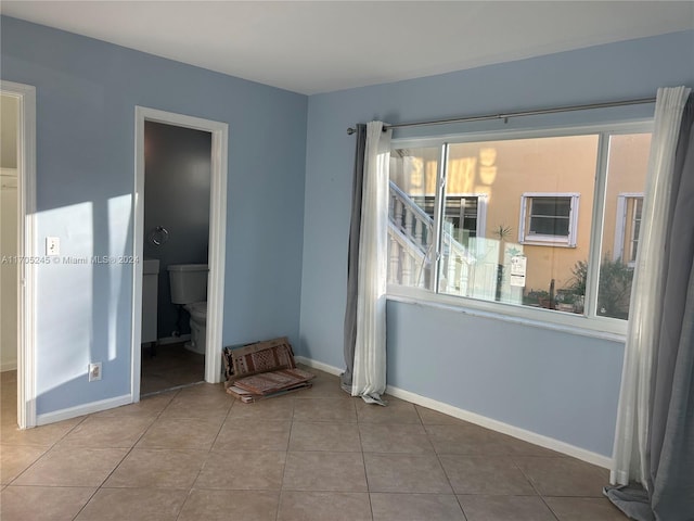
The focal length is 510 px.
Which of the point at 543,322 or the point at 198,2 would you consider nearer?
the point at 198,2

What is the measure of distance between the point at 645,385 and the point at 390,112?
2.44m

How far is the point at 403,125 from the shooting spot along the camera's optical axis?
363 cm

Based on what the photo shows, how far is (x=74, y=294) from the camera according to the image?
3117 mm

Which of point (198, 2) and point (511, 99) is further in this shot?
point (511, 99)

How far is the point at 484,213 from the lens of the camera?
343 cm

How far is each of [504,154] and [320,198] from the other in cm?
162

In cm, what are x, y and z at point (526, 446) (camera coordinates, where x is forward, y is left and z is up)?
(309, -110, -114)

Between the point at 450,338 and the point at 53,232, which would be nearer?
the point at 53,232

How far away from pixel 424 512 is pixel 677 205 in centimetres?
188

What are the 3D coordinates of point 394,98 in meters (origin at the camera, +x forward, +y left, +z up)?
(3.76, -0.35, 1.21)

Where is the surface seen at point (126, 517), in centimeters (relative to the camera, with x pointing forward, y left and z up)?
(222, 97, -113)

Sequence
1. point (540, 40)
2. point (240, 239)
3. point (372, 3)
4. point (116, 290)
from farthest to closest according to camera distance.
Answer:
point (240, 239) > point (116, 290) > point (540, 40) > point (372, 3)

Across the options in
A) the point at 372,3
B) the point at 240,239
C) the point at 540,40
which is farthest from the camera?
the point at 240,239

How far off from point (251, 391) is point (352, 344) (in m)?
0.84

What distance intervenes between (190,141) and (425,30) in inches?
118

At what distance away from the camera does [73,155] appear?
3.03 meters

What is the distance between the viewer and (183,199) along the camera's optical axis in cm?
500

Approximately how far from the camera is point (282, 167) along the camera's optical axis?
4.25 metres

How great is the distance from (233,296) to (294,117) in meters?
1.59

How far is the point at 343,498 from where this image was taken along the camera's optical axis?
2.45 metres

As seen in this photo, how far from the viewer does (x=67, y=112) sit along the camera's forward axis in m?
2.99

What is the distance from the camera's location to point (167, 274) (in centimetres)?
494
